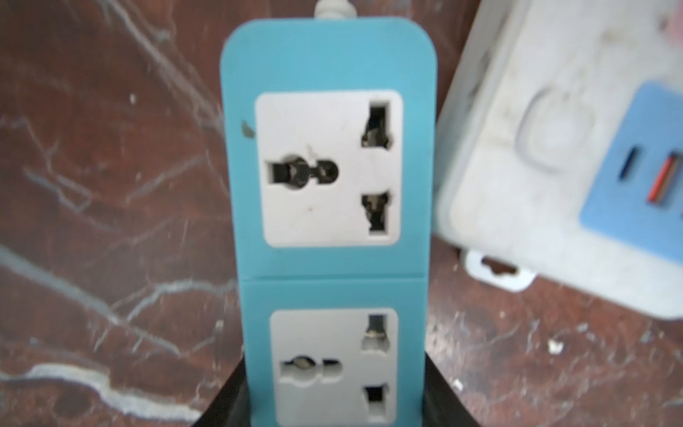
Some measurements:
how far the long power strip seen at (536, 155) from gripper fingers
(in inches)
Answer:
3.5
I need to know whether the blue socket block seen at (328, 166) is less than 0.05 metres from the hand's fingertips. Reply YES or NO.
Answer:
NO
